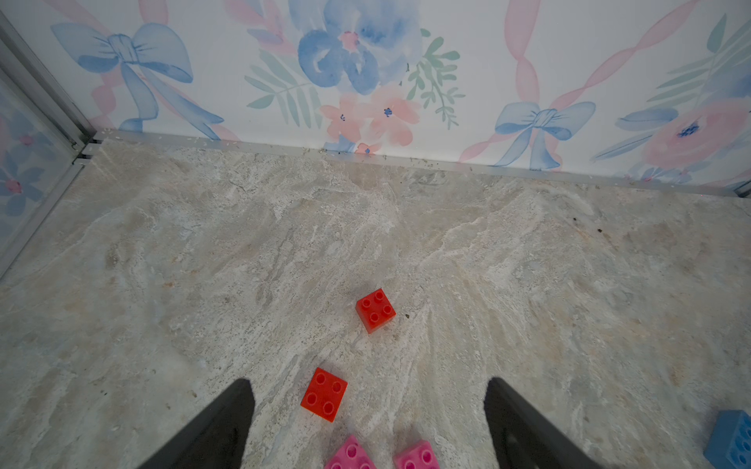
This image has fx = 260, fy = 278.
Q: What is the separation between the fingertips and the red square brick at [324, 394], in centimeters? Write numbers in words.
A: Sixteen centimetres
